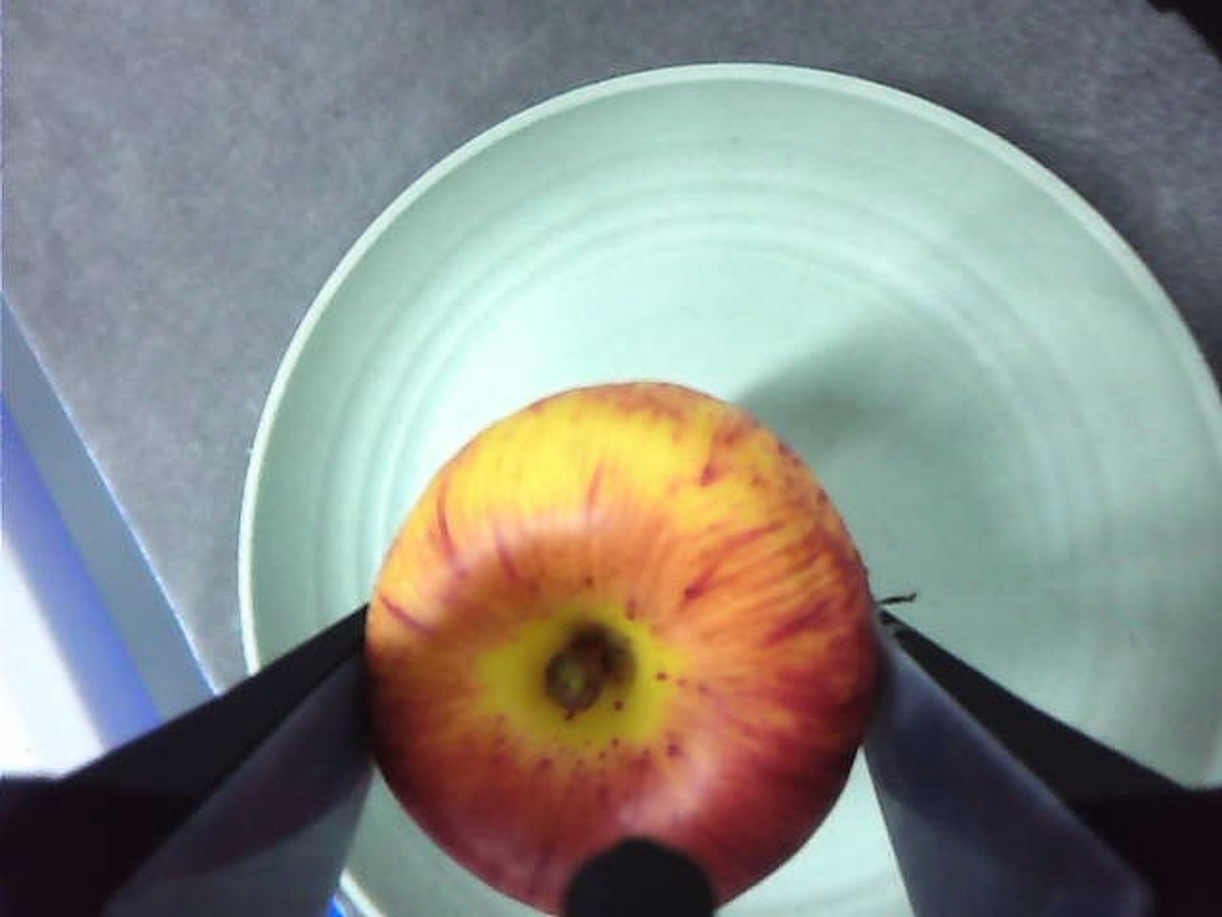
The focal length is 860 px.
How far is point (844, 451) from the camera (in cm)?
18.6
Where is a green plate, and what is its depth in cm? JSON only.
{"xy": [808, 247], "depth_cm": 18.6}
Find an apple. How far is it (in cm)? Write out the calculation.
Pixel: (621, 648)
Opposite edges: (366, 662), (873, 628)
Span in pixels = sqrt((873 - 366)**2 + (662 - 628)**2) = 508 px
Actual span ~ 6.3 cm
Distance from the camera = focal length * actual span / span in pixels = 860 * 6.3 / 508 = 10.7 cm
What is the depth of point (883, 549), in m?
0.183
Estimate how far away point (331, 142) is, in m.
0.224
